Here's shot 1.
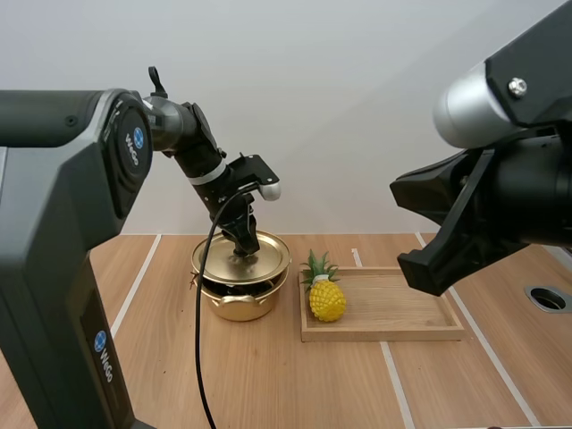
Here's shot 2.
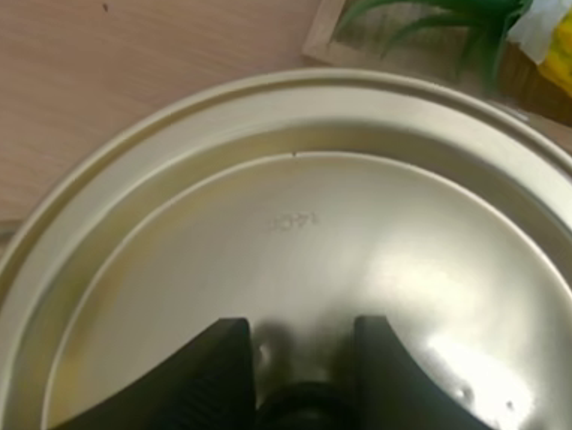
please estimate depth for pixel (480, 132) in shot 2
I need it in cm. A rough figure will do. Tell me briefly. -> 13 centimetres or so.
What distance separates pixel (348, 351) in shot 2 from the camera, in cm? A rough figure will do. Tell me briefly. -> About 14 centimetres.
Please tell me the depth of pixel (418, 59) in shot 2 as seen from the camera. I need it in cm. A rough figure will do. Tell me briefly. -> Roughly 22 centimetres from the viewpoint.
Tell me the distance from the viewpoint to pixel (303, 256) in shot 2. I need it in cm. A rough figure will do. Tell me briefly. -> It's roughly 14 centimetres from the lens.
